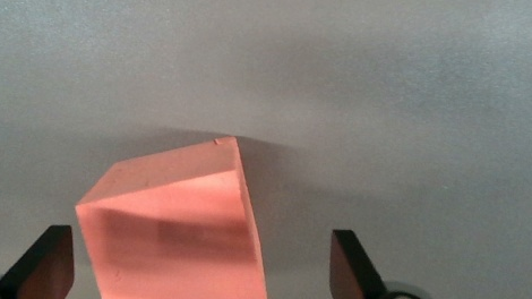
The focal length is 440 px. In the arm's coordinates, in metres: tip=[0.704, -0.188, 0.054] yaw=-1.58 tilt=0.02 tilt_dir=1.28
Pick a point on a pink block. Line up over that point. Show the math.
Pink block: at (166, 220)
Going straight down, the gripper lands at: (202, 252)
Error right in the image ~ -0.013 m
Error up in the image ~ 0.012 m
Image right, in the arm's axes = (cos(yaw), sin(yaw)) = (cos(-1.58), sin(-1.58)) = (-0.009, -1.000)
Image up, in the arm's axes = (-sin(yaw), cos(yaw)) = (1.000, -0.009)
Move = error right * image right + error up * image up = -0.013 * (-0.009, -1.000) + 0.012 * (1.000, -0.009) = (0.012, 0.013) m
New position = tip + move = (0.704, -0.188) + (0.012, 0.013) = (0.716, -0.175) m
Length of the move = sqrt(0.012**2 + 0.013**2) = 0.018 m
Lined up to begin with (within 0.02 m)? 0.018 < 0.02, so yes
